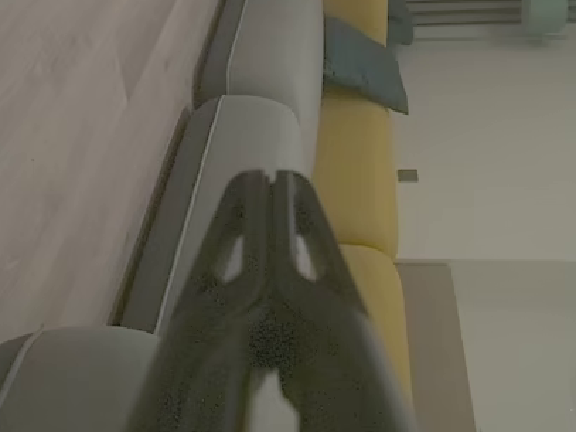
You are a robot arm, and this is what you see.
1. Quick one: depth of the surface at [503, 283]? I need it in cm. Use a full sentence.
From where the picture was taken, the surface at [503, 283] is about 303 centimetres away.
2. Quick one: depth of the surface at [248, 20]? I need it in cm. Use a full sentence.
From where the picture was taken, the surface at [248, 20] is about 240 centimetres away.
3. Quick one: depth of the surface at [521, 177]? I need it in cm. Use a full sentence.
From where the picture was taken, the surface at [521, 177] is about 335 centimetres away.
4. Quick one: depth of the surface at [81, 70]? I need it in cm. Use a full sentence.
From where the picture was taken, the surface at [81, 70] is about 128 centimetres away.
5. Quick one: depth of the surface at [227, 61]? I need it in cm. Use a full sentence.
From where the picture was taken, the surface at [227, 61] is about 220 centimetres away.
